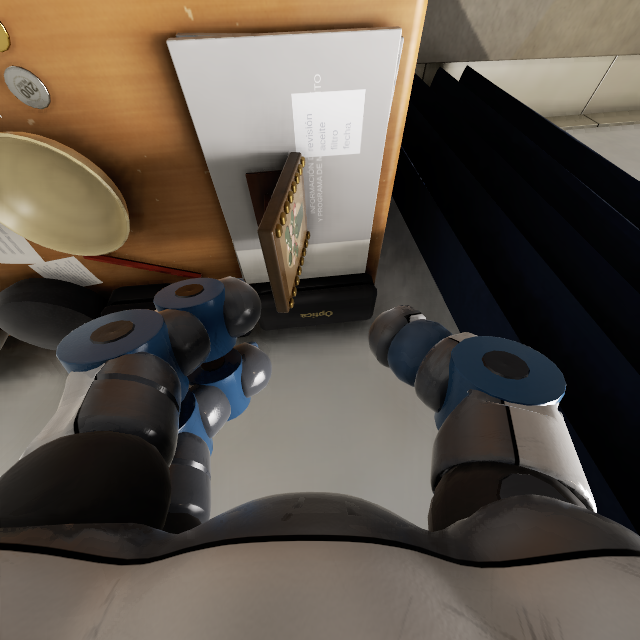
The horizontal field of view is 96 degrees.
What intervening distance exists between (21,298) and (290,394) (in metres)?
0.29

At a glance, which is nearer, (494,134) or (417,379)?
(417,379)

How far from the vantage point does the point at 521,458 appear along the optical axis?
0.173 feet

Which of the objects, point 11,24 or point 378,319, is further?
point 11,24

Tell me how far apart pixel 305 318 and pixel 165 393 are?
29.1cm

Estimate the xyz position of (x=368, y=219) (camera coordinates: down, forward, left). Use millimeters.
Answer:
(-98, 277, -47)

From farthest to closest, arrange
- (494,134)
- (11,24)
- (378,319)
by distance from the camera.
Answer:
(494,134), (11,24), (378,319)

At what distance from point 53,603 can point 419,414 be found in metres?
0.33

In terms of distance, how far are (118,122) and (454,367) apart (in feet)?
0.89

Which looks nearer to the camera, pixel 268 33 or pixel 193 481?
pixel 193 481

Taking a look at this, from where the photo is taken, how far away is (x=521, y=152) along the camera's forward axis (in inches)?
16.12

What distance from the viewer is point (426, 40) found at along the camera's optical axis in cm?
60.7

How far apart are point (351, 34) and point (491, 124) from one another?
1.384 feet

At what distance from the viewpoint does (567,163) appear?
408mm

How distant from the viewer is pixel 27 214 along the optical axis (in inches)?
9.12

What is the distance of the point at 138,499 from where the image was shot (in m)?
0.04

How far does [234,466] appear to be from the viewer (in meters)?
0.30

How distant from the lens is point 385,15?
0.17 metres

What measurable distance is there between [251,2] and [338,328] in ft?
1.01

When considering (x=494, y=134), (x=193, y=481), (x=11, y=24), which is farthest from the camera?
(x=494, y=134)

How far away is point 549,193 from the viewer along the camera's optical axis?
14.49 inches

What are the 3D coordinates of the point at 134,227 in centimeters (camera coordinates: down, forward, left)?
(-8.9, 27.2, 17.7)

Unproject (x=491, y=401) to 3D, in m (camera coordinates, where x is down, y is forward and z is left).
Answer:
(0.019, 0.066, -0.040)
